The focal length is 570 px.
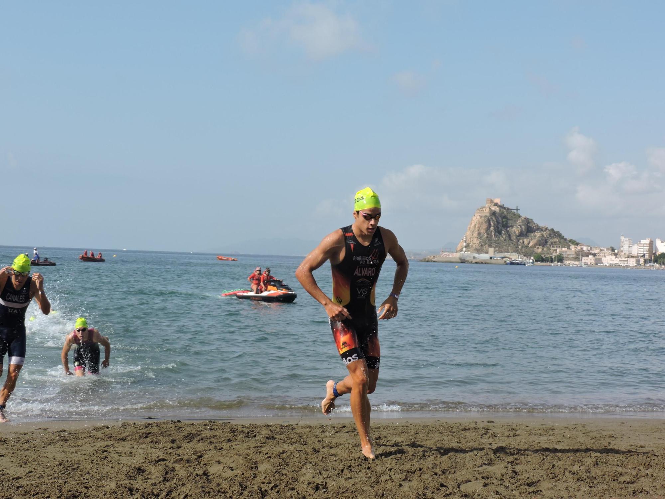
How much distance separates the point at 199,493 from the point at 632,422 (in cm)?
602

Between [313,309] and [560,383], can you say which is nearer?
[560,383]

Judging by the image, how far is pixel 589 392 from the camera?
10.0 meters

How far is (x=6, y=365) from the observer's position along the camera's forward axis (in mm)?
10828

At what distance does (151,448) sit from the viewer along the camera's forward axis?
5.45 metres

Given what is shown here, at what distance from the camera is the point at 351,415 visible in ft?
25.6

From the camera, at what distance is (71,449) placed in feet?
17.6

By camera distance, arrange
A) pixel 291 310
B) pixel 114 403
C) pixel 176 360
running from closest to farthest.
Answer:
1. pixel 114 403
2. pixel 176 360
3. pixel 291 310

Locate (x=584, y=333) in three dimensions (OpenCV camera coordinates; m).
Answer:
(8.36, 2.80, 18.91)

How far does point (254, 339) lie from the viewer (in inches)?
621

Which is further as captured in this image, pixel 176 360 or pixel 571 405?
pixel 176 360

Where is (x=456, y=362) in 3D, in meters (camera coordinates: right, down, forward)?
(2.73, 2.50, 12.58)

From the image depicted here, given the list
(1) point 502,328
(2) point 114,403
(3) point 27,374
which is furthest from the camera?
(1) point 502,328

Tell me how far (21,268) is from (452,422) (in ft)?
18.6

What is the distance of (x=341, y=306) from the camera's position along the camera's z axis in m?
5.12

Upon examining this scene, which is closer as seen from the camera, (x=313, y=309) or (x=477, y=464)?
(x=477, y=464)

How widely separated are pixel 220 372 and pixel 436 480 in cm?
692

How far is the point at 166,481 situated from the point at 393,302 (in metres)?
2.49

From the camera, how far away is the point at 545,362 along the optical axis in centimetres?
1296

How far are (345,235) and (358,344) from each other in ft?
3.28

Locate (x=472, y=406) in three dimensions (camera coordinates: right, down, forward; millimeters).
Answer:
(2147, 2407, 8734)

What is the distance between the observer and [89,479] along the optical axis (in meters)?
4.52

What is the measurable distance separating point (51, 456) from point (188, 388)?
4.37 metres
